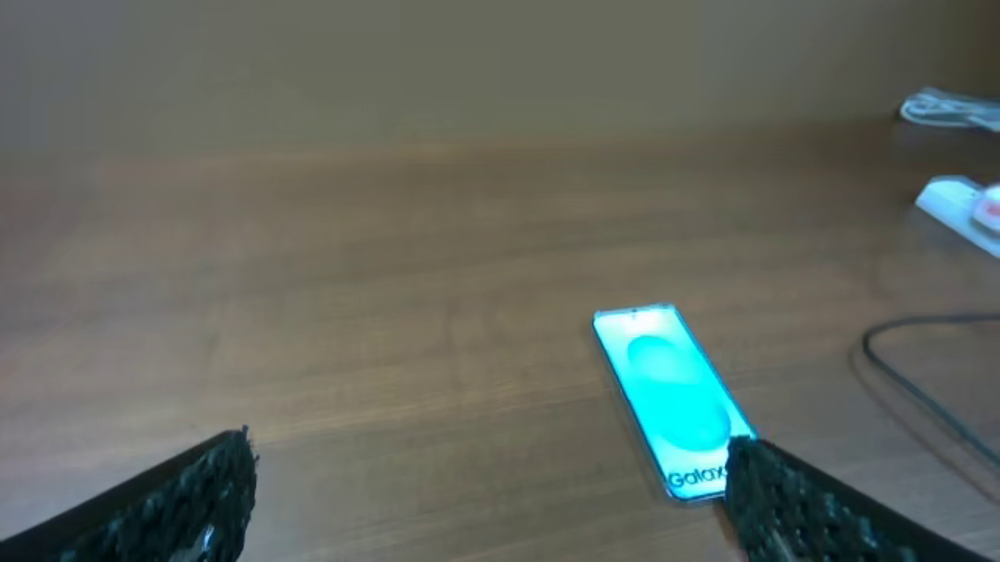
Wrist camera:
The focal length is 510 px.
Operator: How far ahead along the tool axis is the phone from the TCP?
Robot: About 18.6 centimeters along the axis.
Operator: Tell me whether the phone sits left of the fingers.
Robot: No.
